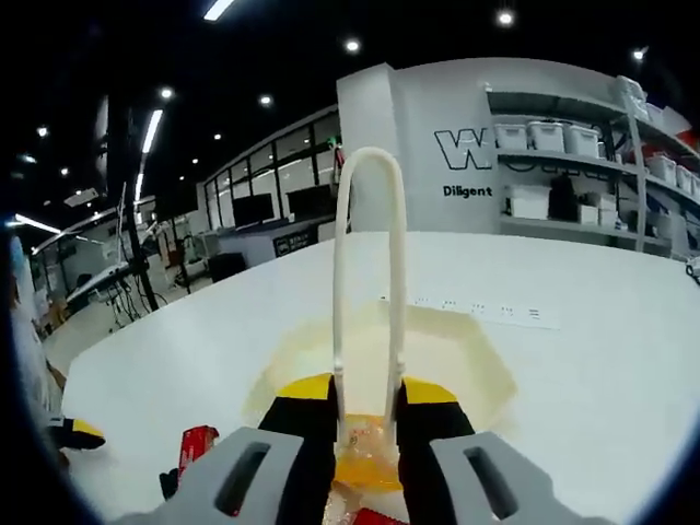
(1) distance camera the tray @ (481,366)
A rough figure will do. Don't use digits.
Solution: seven inches
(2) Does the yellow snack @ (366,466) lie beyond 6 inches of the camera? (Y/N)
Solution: N
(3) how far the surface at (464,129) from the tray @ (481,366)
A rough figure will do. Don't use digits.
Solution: one hundred inches
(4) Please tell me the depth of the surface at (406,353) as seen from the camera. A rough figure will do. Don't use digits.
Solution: nine inches
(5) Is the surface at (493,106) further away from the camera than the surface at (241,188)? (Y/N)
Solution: N
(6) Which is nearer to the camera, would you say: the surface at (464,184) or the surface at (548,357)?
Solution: the surface at (548,357)
